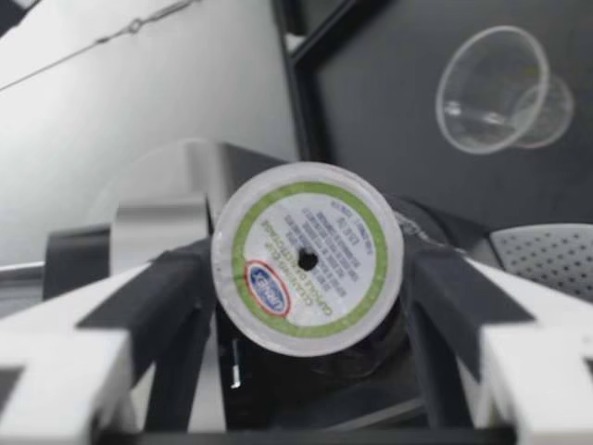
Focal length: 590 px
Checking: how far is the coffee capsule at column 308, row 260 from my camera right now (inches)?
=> About 4.6 inches from the camera.
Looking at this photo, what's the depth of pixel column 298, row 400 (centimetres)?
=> That's 23.1 centimetres.
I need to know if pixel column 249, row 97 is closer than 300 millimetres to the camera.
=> no
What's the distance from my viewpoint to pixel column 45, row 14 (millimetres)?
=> Close to 561 millimetres.
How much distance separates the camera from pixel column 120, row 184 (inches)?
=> That's 13.8 inches.
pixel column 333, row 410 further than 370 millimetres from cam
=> no
